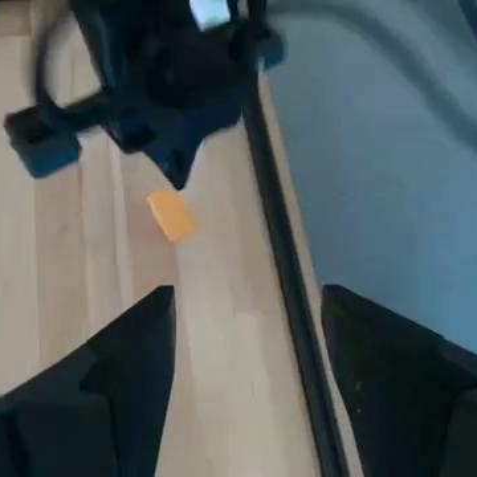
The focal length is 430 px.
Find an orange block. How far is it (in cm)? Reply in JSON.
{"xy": [166, 200], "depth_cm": 45.7}
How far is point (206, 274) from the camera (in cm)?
43.6
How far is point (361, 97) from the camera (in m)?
1.480
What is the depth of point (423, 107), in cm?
148.1
